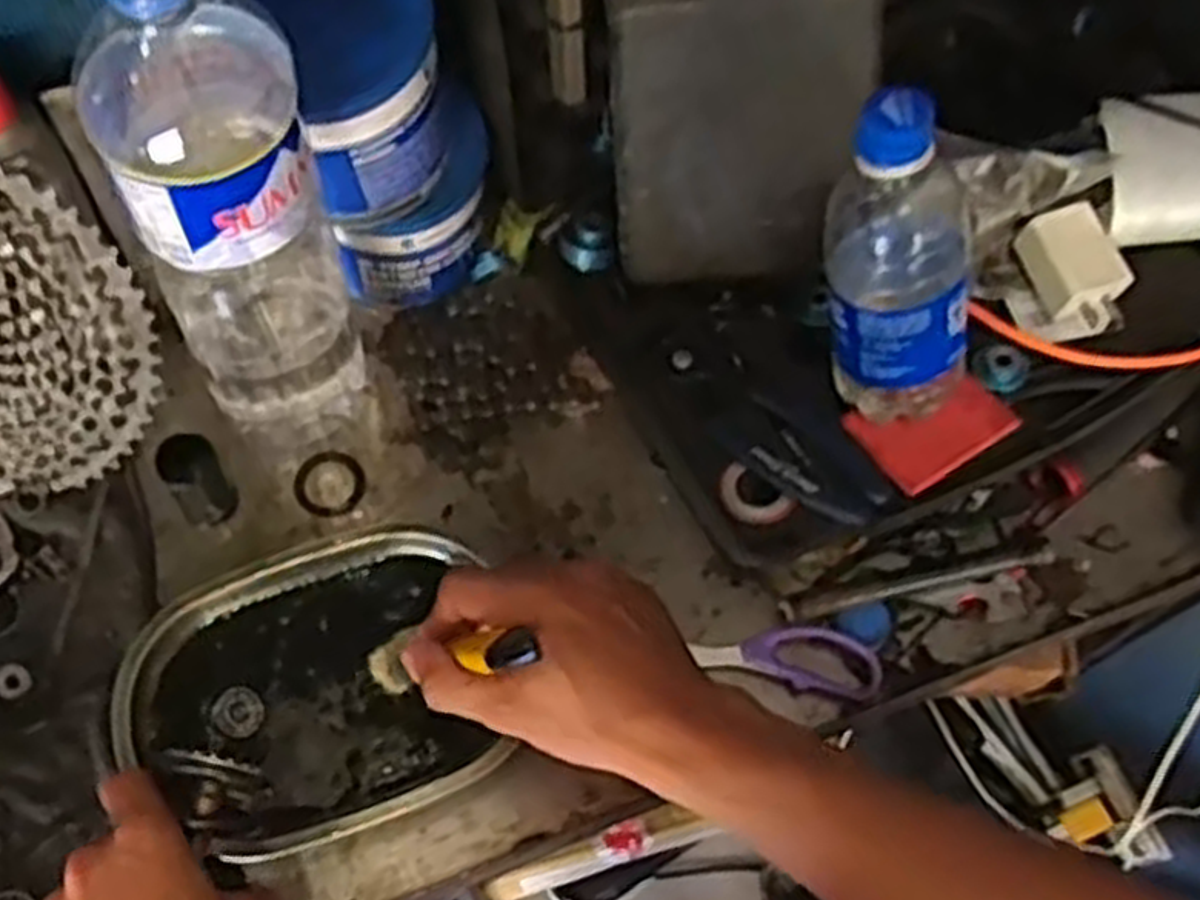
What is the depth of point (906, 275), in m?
0.523
